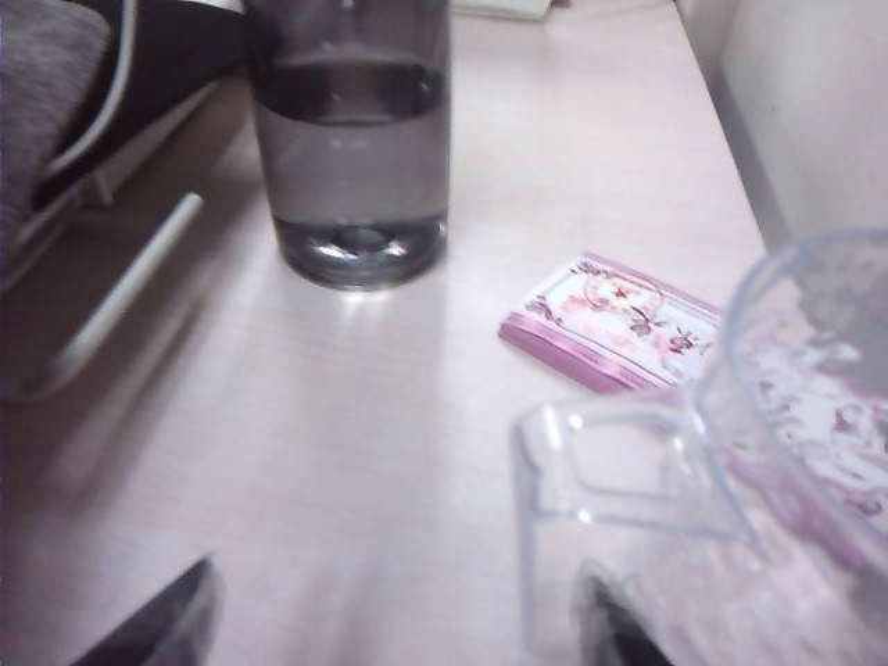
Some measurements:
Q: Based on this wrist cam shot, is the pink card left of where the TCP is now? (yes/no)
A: No.
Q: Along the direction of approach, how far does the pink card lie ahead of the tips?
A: About 134 millimeters.
